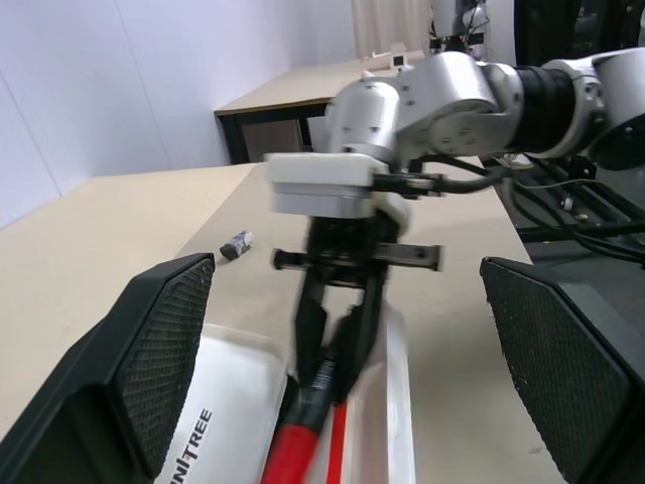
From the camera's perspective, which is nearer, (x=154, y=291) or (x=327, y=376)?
(x=154, y=291)

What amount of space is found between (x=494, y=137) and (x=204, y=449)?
274 mm

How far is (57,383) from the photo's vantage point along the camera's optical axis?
0.055m

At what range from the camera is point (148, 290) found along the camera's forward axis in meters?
0.071

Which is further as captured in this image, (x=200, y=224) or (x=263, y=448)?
(x=200, y=224)

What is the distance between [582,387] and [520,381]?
1.9 centimetres

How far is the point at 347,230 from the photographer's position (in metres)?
0.218

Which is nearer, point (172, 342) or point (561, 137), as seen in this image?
point (172, 342)

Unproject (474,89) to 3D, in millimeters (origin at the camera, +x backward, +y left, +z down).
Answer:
(-244, -96, -97)

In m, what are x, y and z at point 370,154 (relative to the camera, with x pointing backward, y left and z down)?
(-0.240, -0.030, -0.055)

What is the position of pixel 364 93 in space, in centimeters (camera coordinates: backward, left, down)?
(-25.9, -2.8, -10.0)

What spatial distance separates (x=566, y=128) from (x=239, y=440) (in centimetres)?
29.8

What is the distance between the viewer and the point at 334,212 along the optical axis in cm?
19.3

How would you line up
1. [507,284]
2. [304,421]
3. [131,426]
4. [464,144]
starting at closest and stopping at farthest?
[131,426]
[507,284]
[304,421]
[464,144]

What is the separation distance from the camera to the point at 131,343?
6.0 cm

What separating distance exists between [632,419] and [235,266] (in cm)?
40.4

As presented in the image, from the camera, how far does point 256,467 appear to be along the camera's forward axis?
0.732ft

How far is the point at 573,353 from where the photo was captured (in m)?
0.066

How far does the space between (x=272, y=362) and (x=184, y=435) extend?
75 mm

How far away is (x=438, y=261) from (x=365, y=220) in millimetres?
46

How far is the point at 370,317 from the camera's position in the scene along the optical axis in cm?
21.6

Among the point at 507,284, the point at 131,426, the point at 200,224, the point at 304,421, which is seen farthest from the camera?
the point at 200,224

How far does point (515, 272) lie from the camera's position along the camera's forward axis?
0.088 metres
